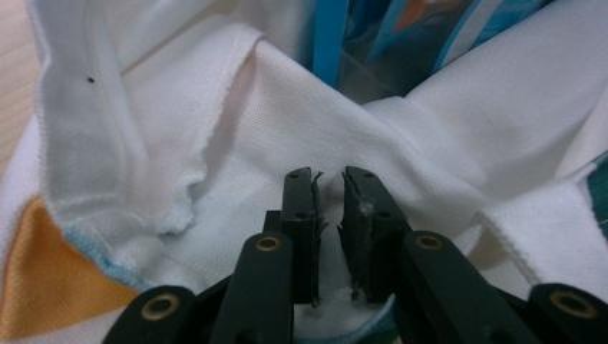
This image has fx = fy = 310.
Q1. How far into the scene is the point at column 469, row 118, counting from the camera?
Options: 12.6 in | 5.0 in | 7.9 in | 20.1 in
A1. 5.0 in

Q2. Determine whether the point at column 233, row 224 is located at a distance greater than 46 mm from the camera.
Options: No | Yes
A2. Yes

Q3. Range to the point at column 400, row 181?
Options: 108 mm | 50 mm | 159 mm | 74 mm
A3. 108 mm

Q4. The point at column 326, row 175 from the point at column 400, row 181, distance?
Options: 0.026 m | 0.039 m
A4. 0.026 m

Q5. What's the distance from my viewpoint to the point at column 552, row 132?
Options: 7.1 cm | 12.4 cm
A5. 12.4 cm

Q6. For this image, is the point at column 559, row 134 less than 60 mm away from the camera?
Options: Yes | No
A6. No

